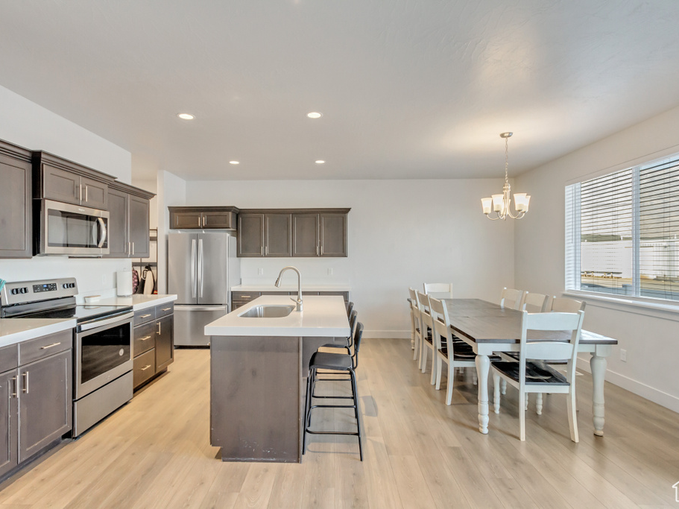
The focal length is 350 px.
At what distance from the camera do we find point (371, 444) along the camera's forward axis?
2519mm

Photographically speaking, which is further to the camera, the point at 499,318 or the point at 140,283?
the point at 140,283

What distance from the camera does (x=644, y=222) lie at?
11.8 ft

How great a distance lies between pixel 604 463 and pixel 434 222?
3.99 meters

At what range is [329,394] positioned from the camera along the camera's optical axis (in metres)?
3.42

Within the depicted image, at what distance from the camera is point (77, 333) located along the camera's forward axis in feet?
8.04

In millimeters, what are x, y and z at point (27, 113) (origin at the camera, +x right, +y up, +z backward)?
(-2525, 1137, -2733)

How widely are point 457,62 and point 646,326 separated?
10.0ft

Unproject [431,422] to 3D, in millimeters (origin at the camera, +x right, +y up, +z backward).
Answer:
(734, -1345, -2868)

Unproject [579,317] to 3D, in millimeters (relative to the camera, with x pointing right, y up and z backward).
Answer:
(1671, -438, -2551)

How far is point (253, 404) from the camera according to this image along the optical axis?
2.27 meters

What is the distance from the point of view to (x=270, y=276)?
19.0 feet

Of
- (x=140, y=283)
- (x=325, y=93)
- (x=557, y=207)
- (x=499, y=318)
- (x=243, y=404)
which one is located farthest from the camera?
(x=140, y=283)

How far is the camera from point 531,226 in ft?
17.6

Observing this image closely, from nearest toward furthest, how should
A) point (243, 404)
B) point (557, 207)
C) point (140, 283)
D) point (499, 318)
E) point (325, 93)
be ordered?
1. point (243, 404)
2. point (325, 93)
3. point (499, 318)
4. point (557, 207)
5. point (140, 283)

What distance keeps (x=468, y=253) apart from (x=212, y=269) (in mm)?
4034

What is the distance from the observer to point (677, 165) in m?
3.28

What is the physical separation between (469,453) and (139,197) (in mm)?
3905

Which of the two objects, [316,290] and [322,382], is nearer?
[322,382]

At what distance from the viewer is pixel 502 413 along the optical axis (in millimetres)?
3053

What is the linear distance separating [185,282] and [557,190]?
5.20 m

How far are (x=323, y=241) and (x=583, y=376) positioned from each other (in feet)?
11.9

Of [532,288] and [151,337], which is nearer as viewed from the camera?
[151,337]
